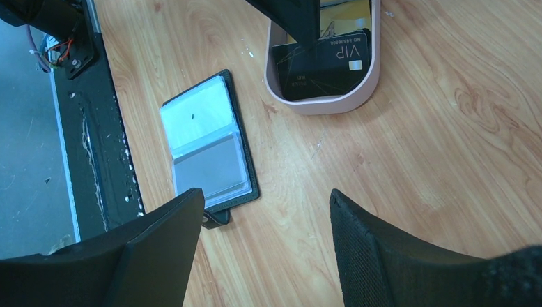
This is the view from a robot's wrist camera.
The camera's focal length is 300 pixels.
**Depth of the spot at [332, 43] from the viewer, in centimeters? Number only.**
26.4

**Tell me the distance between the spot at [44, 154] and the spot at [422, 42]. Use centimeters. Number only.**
56.8

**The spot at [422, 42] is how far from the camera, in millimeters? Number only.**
269

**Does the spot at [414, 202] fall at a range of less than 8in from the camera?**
no

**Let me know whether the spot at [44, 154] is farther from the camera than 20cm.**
yes

